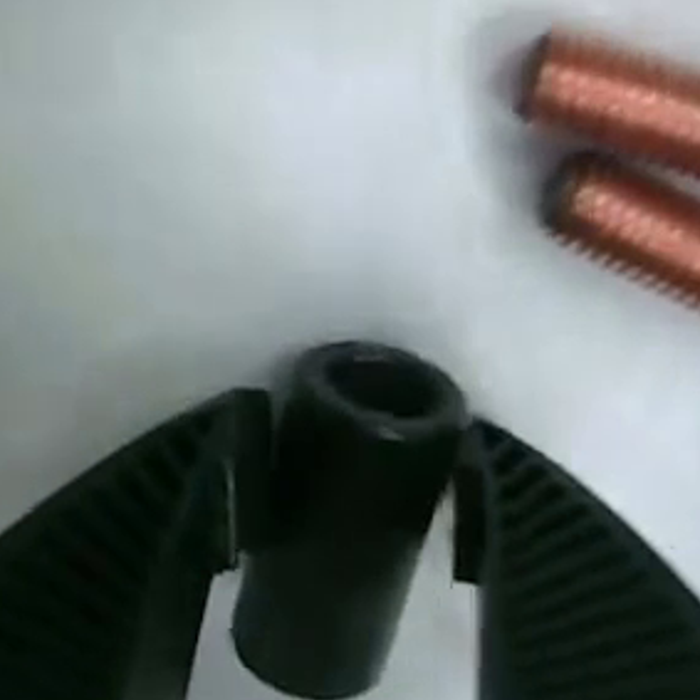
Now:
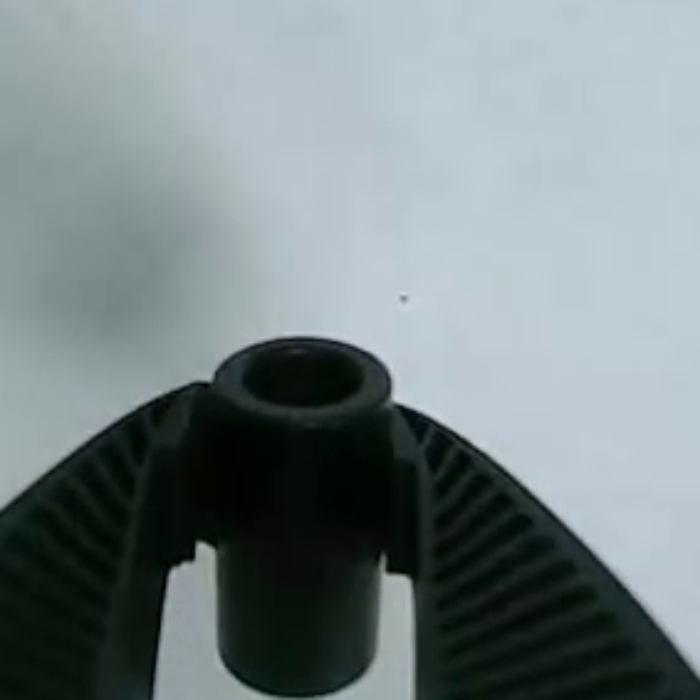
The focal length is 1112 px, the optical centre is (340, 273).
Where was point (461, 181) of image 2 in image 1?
out of view
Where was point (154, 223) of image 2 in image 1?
out of view
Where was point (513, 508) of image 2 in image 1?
on the gripper
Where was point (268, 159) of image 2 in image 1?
out of view
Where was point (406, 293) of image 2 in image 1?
out of view
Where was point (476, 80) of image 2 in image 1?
out of view
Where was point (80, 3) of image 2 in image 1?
out of view
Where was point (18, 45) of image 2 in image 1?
out of view
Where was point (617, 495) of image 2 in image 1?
out of view
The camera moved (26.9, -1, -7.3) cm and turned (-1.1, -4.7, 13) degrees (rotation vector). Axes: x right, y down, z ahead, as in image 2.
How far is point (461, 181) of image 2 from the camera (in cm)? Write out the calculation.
Match in image 1: out of view, so can't triangulate
Depth ≈ 15.9 cm
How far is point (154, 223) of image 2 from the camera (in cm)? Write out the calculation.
Match in image 1: out of view, so can't triangulate
Depth ≈ 16.4 cm
